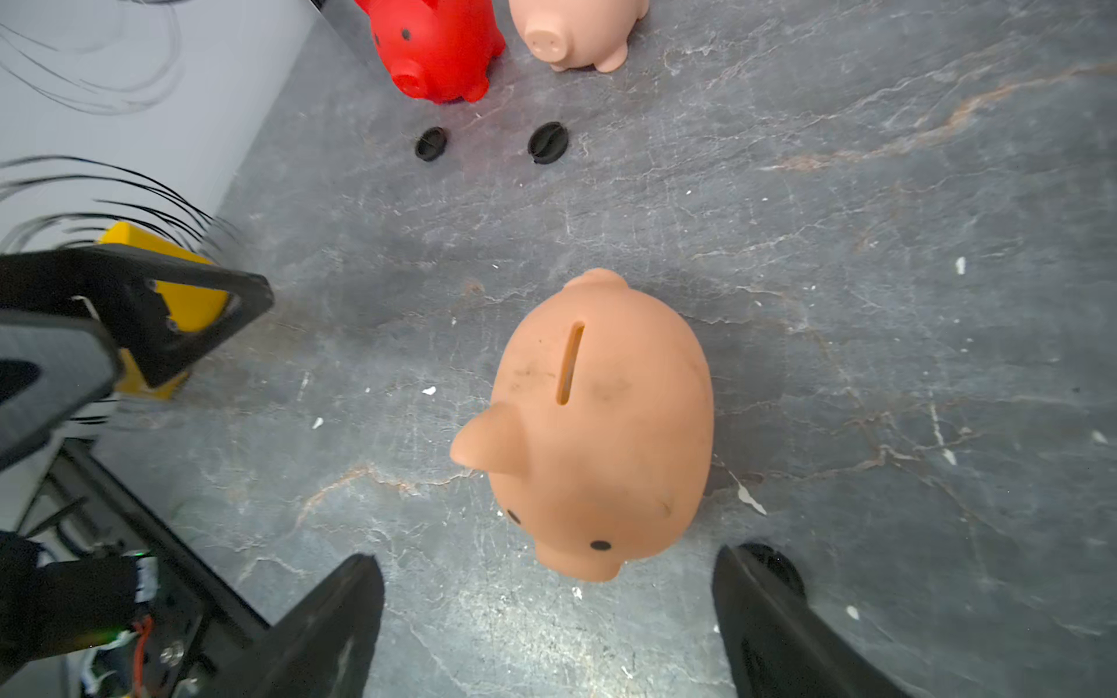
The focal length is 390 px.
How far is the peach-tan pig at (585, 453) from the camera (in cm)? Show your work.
Physical size: about 10.1 cm
Opposite edges: (533, 538), (673, 311)
Apparent size = sqrt((673 - 533)^2 + (538 - 311)^2) = 267 px
Distance = focal length * physical size / apparent size = 390 * 10.1 / 267 = 14.8 cm
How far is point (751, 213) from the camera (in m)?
0.244
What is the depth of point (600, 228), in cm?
28.5
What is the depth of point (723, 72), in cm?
28.4
